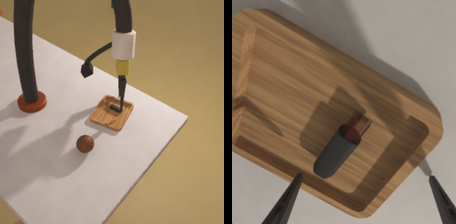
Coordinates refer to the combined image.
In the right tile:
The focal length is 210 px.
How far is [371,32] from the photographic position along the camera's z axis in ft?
0.357

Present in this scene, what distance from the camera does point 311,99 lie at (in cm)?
13.5

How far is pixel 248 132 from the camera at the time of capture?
0.546ft

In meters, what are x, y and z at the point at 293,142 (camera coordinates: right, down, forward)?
(-0.037, 0.023, 0.156)

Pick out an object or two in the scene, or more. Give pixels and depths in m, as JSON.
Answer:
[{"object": "tray", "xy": [310, 107], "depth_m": 0.138}, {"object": "plug", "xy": [341, 145], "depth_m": 0.126}]

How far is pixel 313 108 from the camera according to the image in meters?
0.137

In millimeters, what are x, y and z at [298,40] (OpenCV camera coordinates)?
(-23, -36, 111)

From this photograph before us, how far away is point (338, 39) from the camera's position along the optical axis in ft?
0.381

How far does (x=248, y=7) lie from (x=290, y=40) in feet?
0.117

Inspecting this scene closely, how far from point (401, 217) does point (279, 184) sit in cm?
11.0

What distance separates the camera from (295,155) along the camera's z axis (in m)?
0.162

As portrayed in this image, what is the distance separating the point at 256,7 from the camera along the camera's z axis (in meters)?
0.124

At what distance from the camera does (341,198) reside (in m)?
0.161
